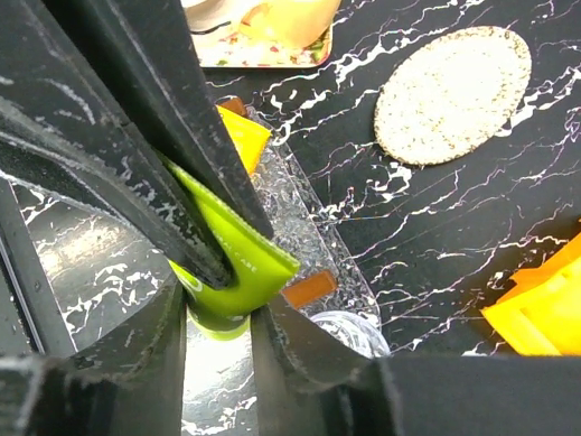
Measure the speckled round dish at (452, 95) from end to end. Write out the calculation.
Actual span ≈ 17.7 cm
Endpoints: (381, 147), (524, 43)
Span in the image = √((524 - 381)² + (147 - 43)²) = 177 px
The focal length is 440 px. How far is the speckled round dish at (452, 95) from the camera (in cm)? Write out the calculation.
Depth = focal length · actual span / span in the image = 440 · 17.7 / 177 = 44.0 cm
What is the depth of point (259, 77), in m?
0.478
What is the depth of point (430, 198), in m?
0.444
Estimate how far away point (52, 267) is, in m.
0.473
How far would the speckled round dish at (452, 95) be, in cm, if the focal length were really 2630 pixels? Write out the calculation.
Depth = focal length · actual span / span in the image = 2630 · 17.7 / 177 = 263.0 cm
